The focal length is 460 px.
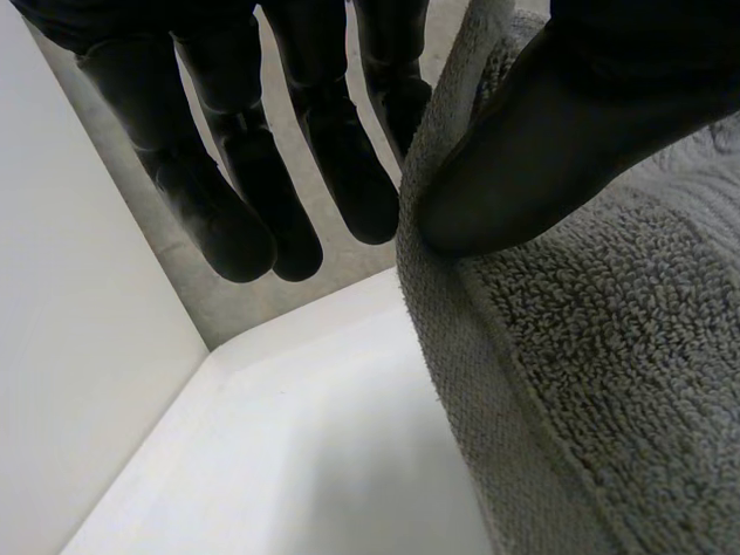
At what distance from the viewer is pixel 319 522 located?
0.679ft

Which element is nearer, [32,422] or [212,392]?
[32,422]

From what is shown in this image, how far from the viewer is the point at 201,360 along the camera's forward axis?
0.558 metres

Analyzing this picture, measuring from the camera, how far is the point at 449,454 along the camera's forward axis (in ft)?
0.697

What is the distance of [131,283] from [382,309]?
0.272 metres

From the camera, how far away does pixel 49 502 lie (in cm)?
29.1

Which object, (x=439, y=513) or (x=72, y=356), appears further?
(x=72, y=356)

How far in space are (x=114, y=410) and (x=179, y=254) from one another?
0.243 meters

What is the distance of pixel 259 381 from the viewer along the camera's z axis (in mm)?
409

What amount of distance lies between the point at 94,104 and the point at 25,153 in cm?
15.0

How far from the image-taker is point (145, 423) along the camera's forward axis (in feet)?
1.345

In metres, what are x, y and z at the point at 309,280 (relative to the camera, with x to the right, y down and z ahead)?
(-0.077, 0.004, 0.591)

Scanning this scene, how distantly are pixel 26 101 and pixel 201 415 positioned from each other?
13.92 inches

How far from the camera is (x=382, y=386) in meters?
0.299

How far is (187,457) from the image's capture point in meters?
0.326

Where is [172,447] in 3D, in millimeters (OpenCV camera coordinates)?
(-153, 132, 353)

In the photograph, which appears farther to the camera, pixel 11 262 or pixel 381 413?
pixel 11 262
